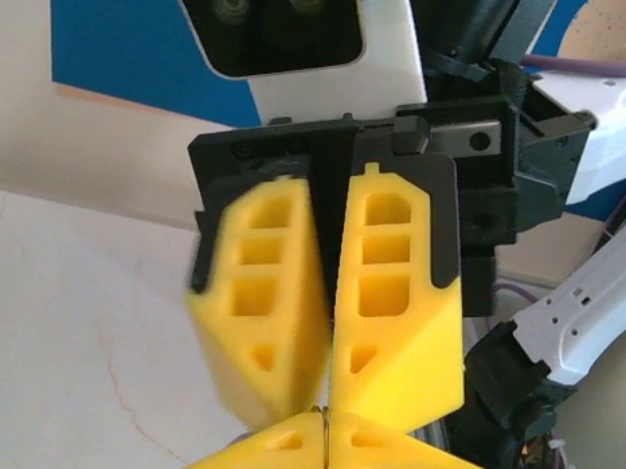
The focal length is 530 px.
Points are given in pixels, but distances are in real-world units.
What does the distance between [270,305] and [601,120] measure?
0.23m

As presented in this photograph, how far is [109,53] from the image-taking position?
622 mm

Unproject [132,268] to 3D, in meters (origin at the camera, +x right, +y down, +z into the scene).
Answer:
(-0.209, 0.039, 0.613)

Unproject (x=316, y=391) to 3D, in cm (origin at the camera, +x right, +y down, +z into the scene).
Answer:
(0.1, 3.5, 11.7)

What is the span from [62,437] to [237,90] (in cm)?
42.1

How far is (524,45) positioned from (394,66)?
11.3 centimetres

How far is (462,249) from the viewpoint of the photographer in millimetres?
160

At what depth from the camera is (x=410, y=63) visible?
144 millimetres

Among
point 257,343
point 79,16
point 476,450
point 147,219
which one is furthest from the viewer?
point 147,219

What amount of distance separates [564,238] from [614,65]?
21.00 inches

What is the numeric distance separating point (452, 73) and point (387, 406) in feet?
0.51

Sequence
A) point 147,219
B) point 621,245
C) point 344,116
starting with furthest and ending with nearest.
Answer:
point 147,219 > point 621,245 > point 344,116

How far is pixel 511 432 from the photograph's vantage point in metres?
0.47

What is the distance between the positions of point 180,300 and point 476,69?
1.498ft

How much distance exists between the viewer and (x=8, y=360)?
479 millimetres

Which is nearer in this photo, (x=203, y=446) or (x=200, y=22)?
(x=200, y=22)

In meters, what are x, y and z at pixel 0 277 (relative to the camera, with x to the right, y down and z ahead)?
(-0.325, 0.045, 0.550)

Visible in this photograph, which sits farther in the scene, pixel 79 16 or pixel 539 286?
pixel 539 286

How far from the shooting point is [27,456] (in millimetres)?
418

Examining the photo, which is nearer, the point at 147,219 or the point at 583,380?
the point at 583,380

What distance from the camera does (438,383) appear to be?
105 millimetres

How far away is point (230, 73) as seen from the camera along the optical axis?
137 mm

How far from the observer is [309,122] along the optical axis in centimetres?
15.1
